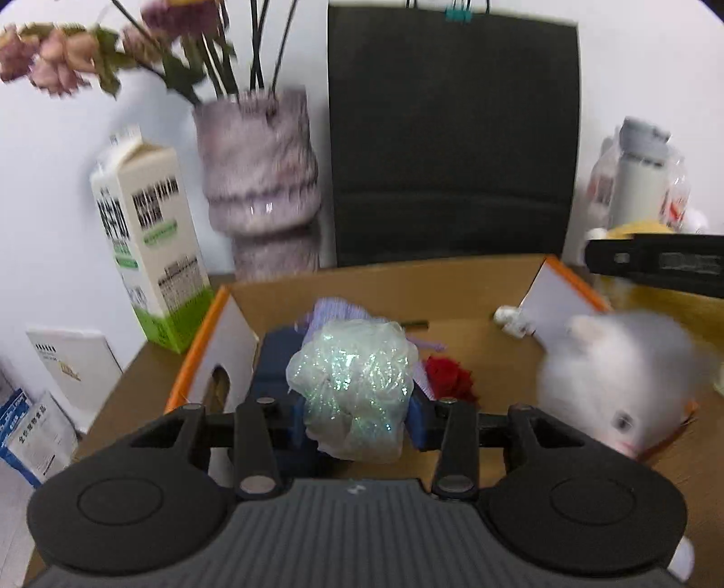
(1) How far away does the point at x=358, y=211 sit from the point where this was shot in cm? A rough figure will do. Number only.
Solution: 32
(2) What's the distance from my viewpoint to the open cardboard box at x=394, y=281 in cm? A rough figure will do. Number only.
Solution: 30
(3) Now find how far the point at x=228, y=339 is from the point at x=473, y=171. Answer in cm. A rough figure will do. Number only.
Solution: 27
